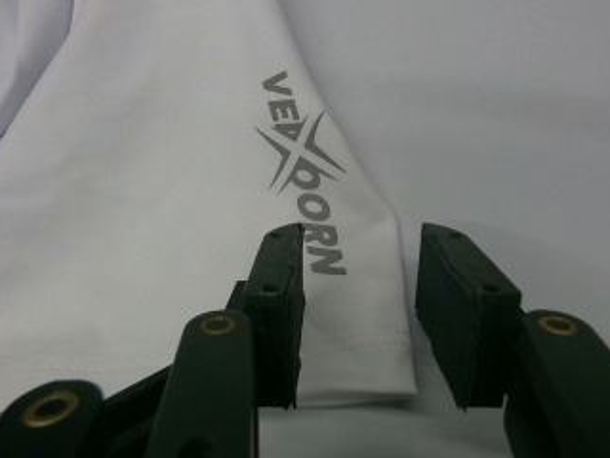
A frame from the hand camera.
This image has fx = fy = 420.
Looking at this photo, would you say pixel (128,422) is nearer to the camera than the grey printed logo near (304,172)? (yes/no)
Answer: yes
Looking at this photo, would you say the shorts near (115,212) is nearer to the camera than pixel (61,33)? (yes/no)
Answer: yes
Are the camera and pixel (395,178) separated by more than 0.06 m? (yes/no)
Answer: yes
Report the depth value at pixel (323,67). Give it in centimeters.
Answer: 15.2 cm
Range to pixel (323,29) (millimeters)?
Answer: 159 mm
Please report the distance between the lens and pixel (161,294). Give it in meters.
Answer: 0.143 m
